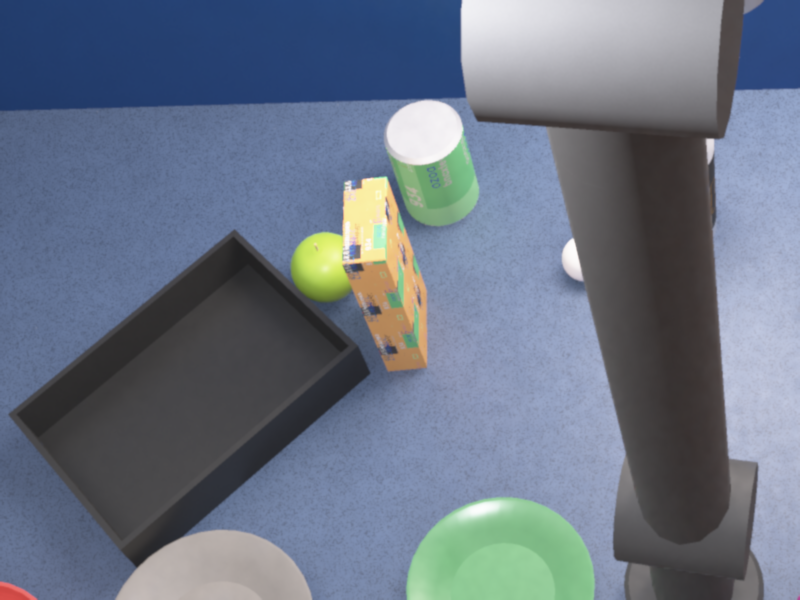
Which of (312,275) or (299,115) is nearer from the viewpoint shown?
(312,275)

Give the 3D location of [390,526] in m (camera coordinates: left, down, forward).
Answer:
(0.008, 0.197, 1.295)

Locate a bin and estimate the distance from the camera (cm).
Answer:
(190, 396), 140.2 cm

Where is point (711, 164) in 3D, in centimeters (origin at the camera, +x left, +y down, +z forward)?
(-27.0, -11.7, 128.8)

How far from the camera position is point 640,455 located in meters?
0.89

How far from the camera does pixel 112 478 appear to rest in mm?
1373

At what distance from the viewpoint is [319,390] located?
1336 mm

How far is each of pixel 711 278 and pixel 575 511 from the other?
0.59m

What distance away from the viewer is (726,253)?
1.37m

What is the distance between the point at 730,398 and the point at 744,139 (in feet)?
0.92

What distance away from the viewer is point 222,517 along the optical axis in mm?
1332

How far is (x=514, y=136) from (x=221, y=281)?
32.6cm

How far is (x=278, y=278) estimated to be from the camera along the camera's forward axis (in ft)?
4.56

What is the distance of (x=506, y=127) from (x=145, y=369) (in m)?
0.43

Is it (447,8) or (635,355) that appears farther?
(447,8)

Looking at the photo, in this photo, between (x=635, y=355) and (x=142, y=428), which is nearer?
(x=635, y=355)

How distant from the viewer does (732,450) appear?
49.94 inches

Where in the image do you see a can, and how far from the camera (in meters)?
[432, 162], 1.358 meters

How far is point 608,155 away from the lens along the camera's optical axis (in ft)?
1.89
